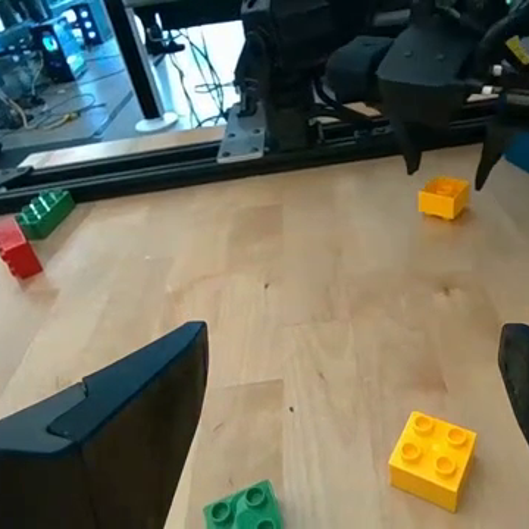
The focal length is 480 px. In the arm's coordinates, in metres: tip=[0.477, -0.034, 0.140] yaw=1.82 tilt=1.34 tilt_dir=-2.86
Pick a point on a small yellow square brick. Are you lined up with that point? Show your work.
Small yellow square brick: pixel (434, 451)
Going straight down, the gripper lands: below the image
Gap right in the image ≈ 0.029 m
Gap up in the image ≈ 0.053 m
Image right, in the arm's axes = (cos(yaw), sin(yaw)) = (cos(1.82), sin(1.82)) = (-0.247, 0.969)
Image up, in the arm's axes = (-sin(yaw), cos(yaw)) = (-0.969, -0.247)
Move = gap right × image right + gap up × image up = 0.029 × (-0.247, 0.969) + 0.053 × (-0.969, -0.247) = (-0.059, 0.015) m
Target = tip + move = (0.477, -0.034) + (-0.059, 0.015) = (0.418, -0.019) m
Length of the move = √((-0.059)² + 0.015²) = 0.061 m
Lined up (within 0.02 m)? 0.061 ≥ 0.02, so no
